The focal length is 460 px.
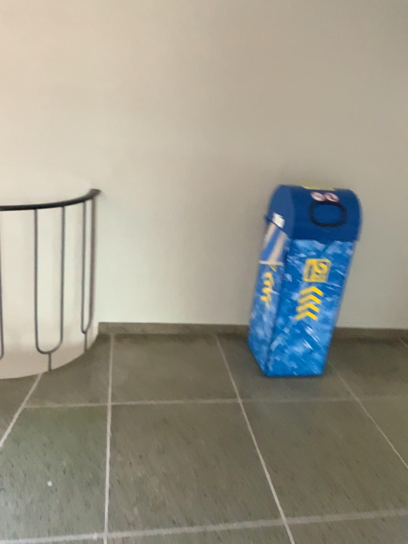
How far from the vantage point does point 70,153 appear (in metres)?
2.48

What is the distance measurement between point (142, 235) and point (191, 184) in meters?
0.42

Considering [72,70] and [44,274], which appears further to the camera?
[44,274]

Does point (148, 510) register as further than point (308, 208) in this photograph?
No

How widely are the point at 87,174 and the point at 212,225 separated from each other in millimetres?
784

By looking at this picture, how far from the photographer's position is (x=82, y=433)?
2066mm

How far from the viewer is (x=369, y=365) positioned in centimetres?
290

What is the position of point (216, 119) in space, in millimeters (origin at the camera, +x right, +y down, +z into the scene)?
(75, -818, 2533)

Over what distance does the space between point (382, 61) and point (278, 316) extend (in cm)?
155

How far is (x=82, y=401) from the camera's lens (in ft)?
7.41

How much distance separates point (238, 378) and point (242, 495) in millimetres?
811

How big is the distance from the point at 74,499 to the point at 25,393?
28.7 inches

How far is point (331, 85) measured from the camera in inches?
101

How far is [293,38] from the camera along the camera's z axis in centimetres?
247

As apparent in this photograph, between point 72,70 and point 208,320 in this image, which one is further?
point 208,320

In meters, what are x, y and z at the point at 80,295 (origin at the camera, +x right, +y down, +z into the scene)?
(-0.75, 0.18, 2.79)

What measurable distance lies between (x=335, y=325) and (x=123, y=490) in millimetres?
1930

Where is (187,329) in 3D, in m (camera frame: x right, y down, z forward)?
(-0.11, 0.41, 2.98)

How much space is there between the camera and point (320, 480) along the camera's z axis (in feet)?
6.41

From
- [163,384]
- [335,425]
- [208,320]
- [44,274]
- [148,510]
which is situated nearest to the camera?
[148,510]

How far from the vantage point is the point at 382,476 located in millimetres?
2018

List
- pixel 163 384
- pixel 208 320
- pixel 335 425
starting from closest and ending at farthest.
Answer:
pixel 335 425
pixel 163 384
pixel 208 320

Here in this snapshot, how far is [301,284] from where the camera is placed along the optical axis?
2455 mm
